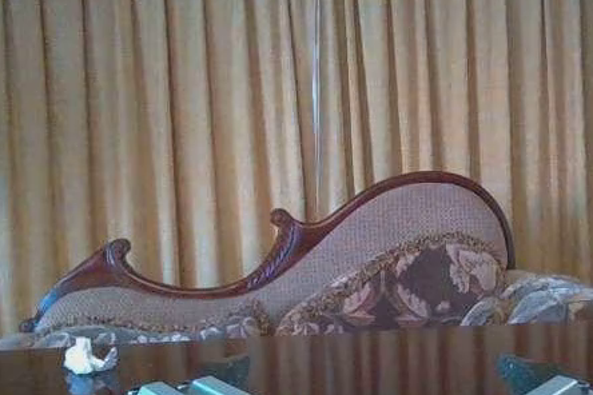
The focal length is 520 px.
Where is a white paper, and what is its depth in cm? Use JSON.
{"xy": [80, 360], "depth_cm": 51.5}
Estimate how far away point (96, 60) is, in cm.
225.2
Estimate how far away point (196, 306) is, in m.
1.759
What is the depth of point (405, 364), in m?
0.513
